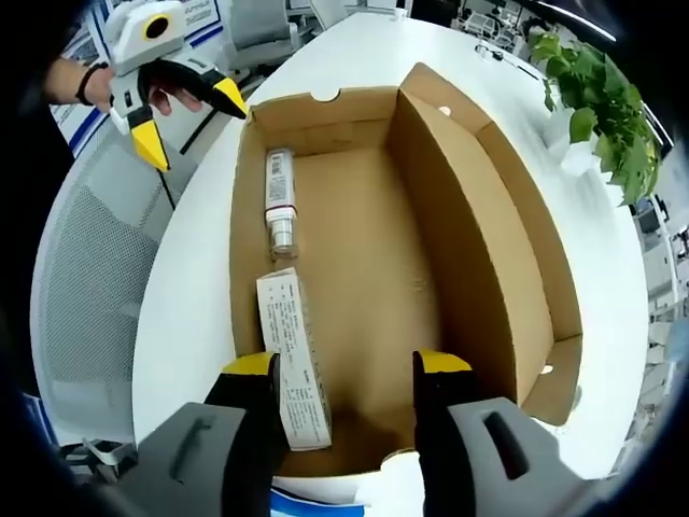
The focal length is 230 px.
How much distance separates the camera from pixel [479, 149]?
Approximately 23.5 centimetres.

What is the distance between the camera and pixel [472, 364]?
Approximately 14.0 centimetres.

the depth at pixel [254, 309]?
Approximately 13.8 centimetres.

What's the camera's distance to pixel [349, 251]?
Approximately 21.3 centimetres.

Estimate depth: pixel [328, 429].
Approximately 11.1 centimetres.

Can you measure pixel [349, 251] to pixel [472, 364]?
Approximately 14.7 centimetres.

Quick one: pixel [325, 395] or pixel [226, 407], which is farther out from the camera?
Pixel [325, 395].

